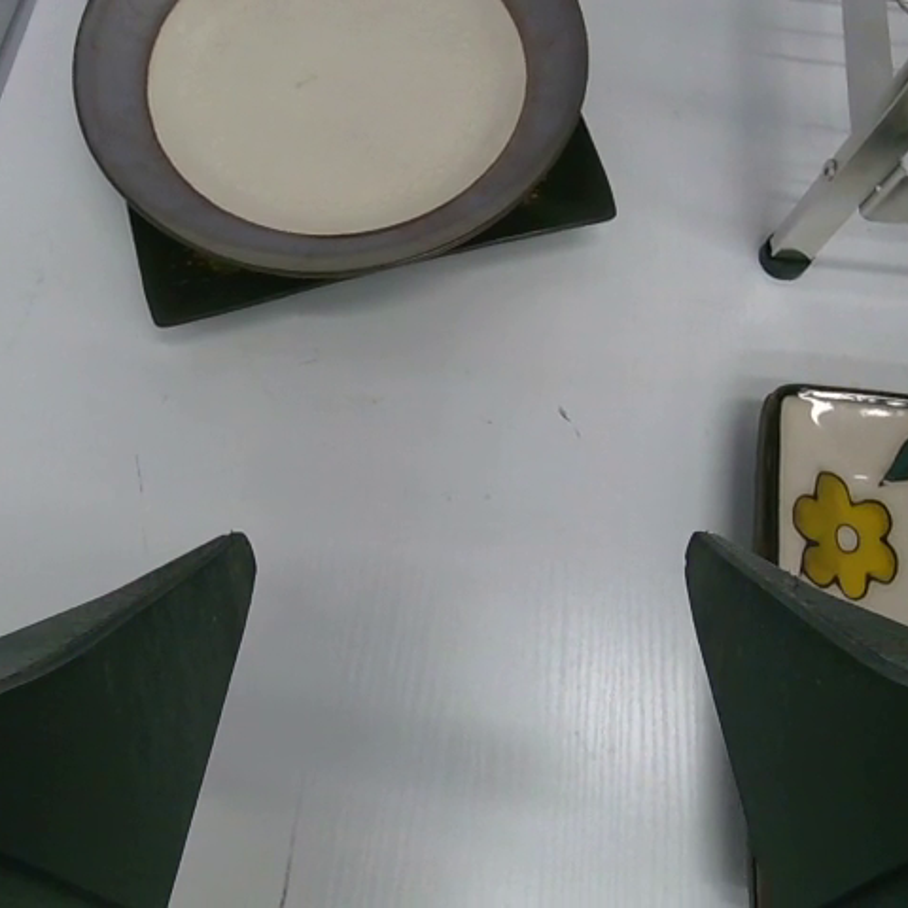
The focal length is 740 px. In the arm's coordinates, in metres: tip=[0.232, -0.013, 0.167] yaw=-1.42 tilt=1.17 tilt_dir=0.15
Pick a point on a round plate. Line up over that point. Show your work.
Round plate: at (120, 29)
Spot straight below the gripper: (467, 619)
Gap right in the picture ≈ -0.158 m
Gap up in the picture ≈ 0.254 m
Picture right, in the arm's axes = (cos(yaw), sin(yaw)) = (cos(-1.42), sin(-1.42)) = (0.150, -0.989)
Picture up, in the arm's axes = (-sin(yaw), cos(yaw)) = (0.989, 0.150)
Move = gap right * picture right + gap up * picture up = -0.158 * (0.150, -0.989) + 0.254 * (0.989, 0.150) = (0.228, 0.194) m
New position = tip + move = (0.232, -0.013) + (0.228, 0.194) = (0.460, 0.181) m
Length of the move = sqrt(0.228^2 + 0.194^2) = 0.299 m
Lined up before moving (within 0.02 m)? 0.299 >= 0.02, so no
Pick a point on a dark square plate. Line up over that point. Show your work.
Dark square plate: at (188, 284)
Spot straight below the gripper: (467, 619)
Gap right in the picture ≈ -0.120 m
Gap up in the picture ≈ 0.136 m
Picture right, in the arm's axes = (cos(yaw), sin(yaw)) = (cos(-1.42), sin(-1.42)) = (0.150, -0.989)
Picture up, in the arm's axes = (-sin(yaw), cos(yaw)) = (0.989, 0.150)
Move = gap right * picture right + gap up * picture up = -0.120 * (0.150, -0.989) + 0.136 * (0.989, 0.150) = (0.117, 0.139) m
New position = tip + move = (0.232, -0.013) + (0.117, 0.139) = (0.349, 0.126) m
Length of the move = sqrt(0.117^2 + 0.139^2) = 0.182 m
Lined up before moving (within 0.02 m)? 0.182 >= 0.02, so no
